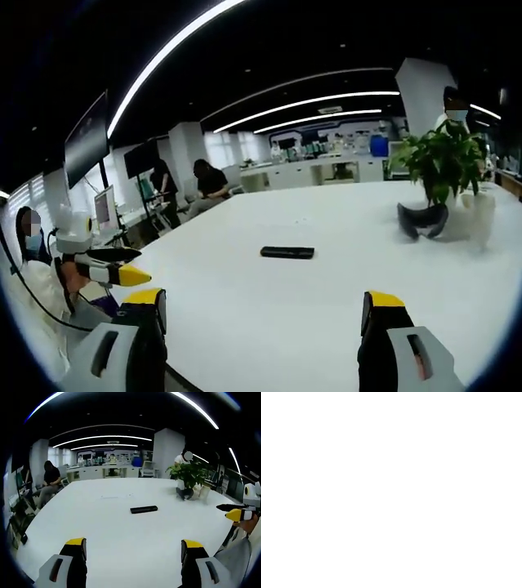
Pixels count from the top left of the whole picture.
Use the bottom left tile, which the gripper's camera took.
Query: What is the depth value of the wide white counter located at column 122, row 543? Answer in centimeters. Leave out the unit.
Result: 25.9
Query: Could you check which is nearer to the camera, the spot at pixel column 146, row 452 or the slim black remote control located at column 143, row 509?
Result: slim black remote control located at column 143, row 509
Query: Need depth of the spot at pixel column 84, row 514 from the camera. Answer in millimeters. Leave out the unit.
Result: 374
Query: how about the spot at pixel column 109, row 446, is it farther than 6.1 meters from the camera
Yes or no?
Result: No.
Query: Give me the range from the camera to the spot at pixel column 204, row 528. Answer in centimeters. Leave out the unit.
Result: 30.3
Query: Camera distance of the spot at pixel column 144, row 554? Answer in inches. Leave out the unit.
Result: 8.7
